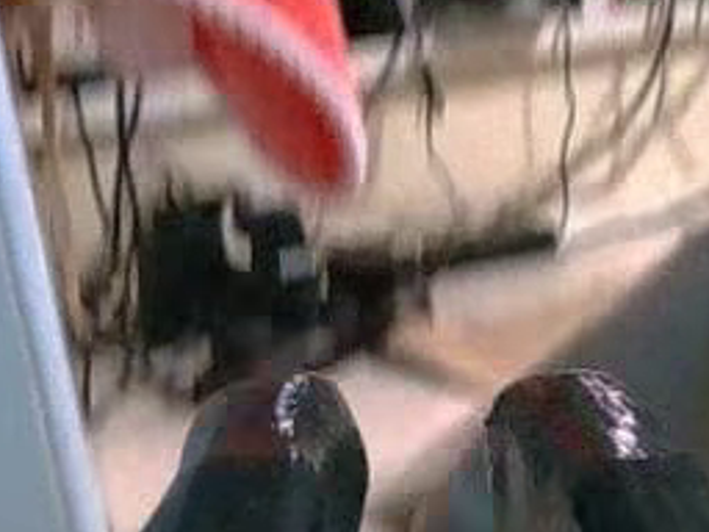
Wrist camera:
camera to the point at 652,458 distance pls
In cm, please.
About 7.9 cm from the camera.
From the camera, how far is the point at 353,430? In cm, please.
The depth is 9.1 cm.
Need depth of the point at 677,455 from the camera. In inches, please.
3.2 in from the camera.
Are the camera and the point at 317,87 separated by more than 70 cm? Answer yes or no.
No.
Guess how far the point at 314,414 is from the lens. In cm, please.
The point at 314,414 sits about 8.6 cm away.
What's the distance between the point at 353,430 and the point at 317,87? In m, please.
roughly 0.348 m
